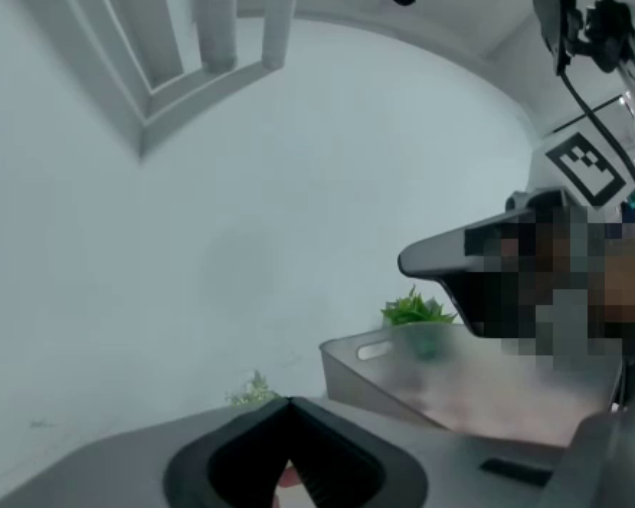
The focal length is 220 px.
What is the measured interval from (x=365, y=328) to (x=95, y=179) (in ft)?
2.625

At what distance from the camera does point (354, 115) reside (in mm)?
793

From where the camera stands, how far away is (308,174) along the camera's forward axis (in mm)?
683

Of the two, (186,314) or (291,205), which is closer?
(186,314)

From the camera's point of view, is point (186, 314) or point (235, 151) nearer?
point (186, 314)

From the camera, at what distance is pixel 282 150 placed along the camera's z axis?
679mm

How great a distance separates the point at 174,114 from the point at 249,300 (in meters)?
0.694

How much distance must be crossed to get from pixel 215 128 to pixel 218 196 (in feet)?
0.846

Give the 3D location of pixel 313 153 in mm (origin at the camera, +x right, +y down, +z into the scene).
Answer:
(-9, -334, 705)

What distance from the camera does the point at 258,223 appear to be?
0.605 m

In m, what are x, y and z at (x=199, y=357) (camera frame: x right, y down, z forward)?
(-0.311, 0.270, 0.478)

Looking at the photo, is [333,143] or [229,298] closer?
[229,298]

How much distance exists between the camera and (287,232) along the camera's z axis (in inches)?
24.50

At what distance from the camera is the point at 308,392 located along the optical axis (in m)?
0.542

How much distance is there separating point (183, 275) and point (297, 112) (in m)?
0.668

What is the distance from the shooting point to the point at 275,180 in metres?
0.648

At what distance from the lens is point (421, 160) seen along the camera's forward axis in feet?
2.721

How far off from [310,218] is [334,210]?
0.272 ft

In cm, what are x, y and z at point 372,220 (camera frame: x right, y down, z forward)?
(17.5, -10.8, 70.5)

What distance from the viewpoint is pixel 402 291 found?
682 millimetres

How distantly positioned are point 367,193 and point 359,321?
0.413m
